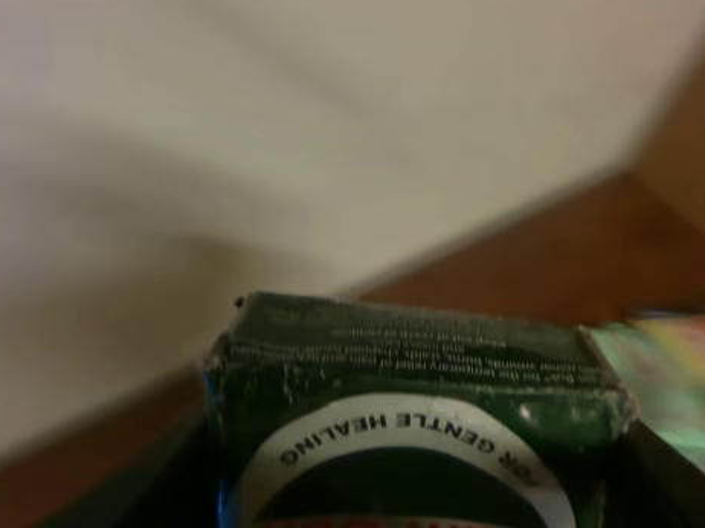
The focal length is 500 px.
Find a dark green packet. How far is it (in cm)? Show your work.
Location: (406, 418)
Edge pixels: (208, 410), (632, 410)
Apparent span = 632 − 208 = 424 px
Real span ≈ 6.1 cm
Distance = focal length × real span ÷ apparent span = 500 × 6.1 ÷ 424 = 7.2 cm
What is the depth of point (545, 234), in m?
0.515
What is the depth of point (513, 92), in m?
0.341
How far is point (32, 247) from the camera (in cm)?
18.6
